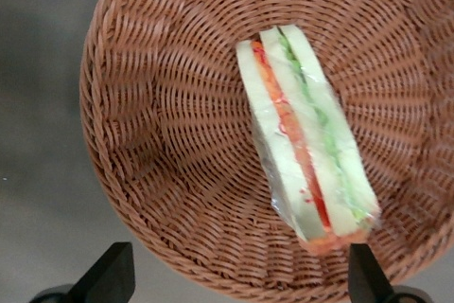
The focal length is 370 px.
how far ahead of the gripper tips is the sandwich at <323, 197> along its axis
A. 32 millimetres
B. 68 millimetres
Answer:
A.
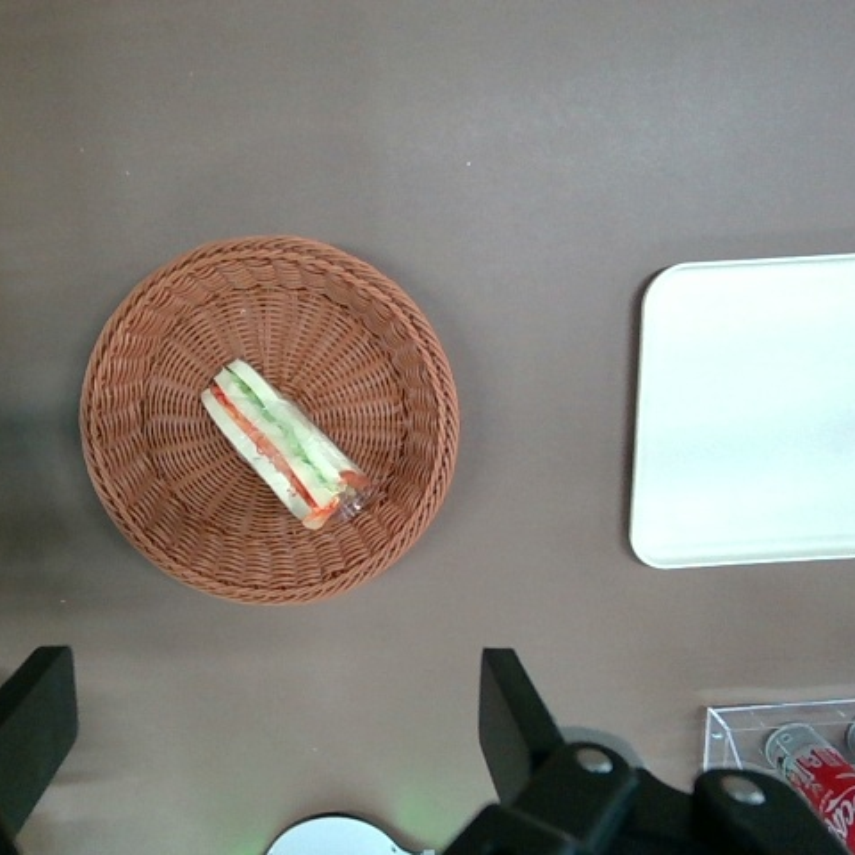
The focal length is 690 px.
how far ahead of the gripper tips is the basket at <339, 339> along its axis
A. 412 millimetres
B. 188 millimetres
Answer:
A.
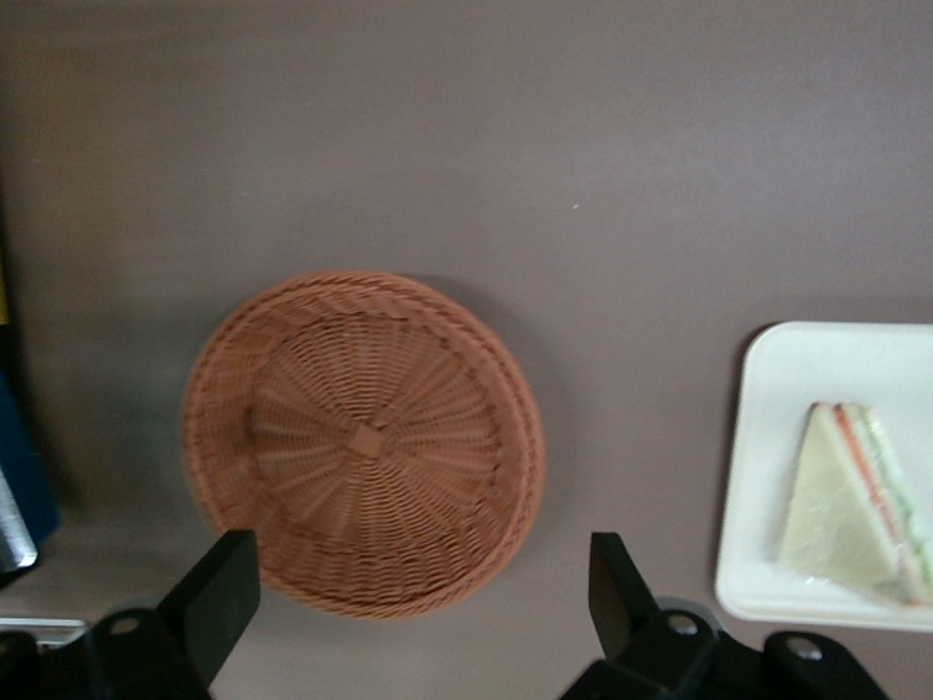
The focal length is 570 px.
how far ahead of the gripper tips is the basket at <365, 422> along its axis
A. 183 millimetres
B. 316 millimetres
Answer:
B.
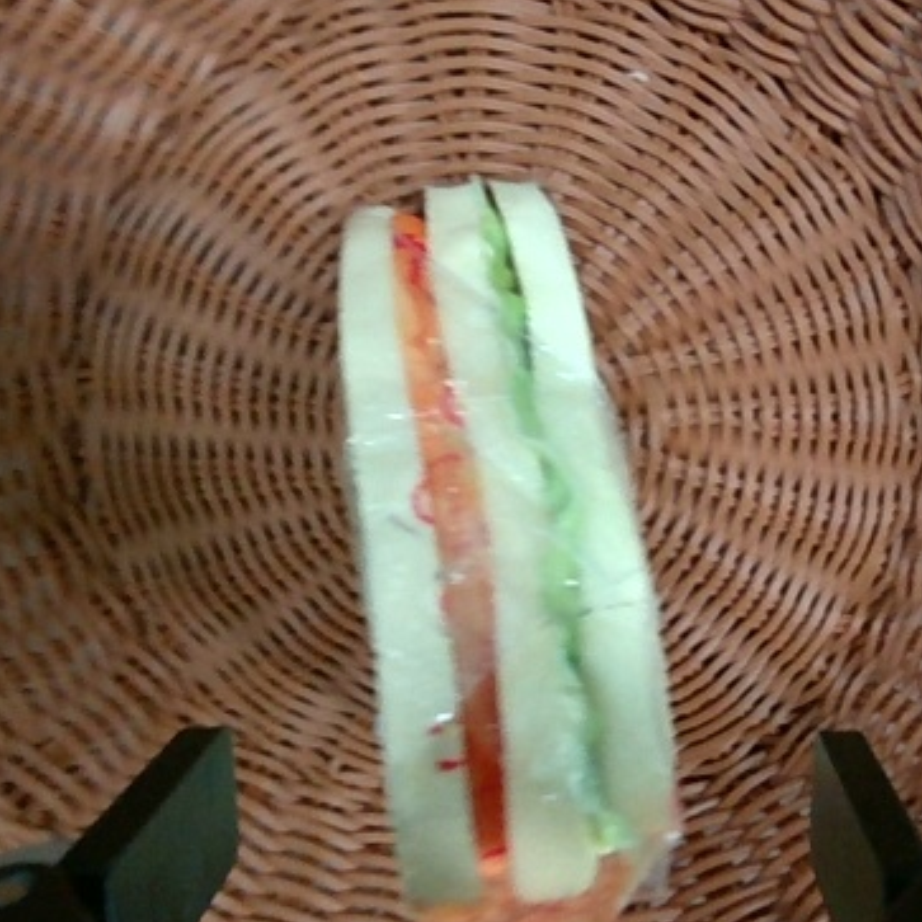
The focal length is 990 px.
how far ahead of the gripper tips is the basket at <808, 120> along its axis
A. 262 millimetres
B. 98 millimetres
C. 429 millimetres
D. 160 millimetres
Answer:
B.
